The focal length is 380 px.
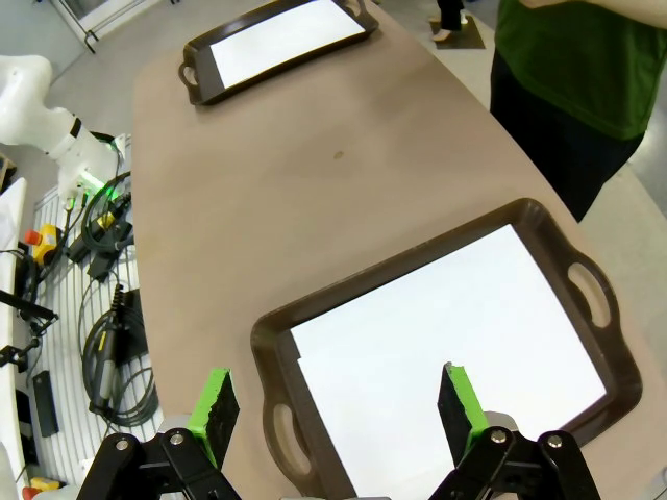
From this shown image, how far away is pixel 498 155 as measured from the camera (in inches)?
18.97

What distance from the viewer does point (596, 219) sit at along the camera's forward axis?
1283 mm

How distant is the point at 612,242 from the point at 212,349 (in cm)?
150.5

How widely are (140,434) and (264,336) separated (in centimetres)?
37.9

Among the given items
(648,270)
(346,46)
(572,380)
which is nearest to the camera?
(572,380)

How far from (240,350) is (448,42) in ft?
6.965

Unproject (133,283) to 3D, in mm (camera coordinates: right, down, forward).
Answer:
(-418, 44, 701)

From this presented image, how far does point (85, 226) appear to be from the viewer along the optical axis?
75.1 cm

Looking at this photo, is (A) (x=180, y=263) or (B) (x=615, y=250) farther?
(B) (x=615, y=250)

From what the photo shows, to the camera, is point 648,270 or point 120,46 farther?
point 120,46

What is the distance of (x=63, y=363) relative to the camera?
2.192 feet

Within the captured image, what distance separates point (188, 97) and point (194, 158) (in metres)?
0.194

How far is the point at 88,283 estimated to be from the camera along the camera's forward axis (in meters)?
0.734

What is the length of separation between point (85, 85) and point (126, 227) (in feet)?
10.976

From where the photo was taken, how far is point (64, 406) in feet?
2.051

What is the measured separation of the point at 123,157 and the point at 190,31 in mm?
2623

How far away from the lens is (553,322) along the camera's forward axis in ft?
1.236

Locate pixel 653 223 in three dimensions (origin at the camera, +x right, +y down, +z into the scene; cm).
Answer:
(138.9, -17.2, 121.4)

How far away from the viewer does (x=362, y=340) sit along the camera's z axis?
1.370 feet

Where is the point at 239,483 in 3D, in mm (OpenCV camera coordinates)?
(-115, 261, 381)

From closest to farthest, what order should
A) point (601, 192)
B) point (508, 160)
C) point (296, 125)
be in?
point (508, 160)
point (296, 125)
point (601, 192)

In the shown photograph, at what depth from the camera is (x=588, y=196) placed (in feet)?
2.294

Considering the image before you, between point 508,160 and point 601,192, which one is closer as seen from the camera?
point 508,160
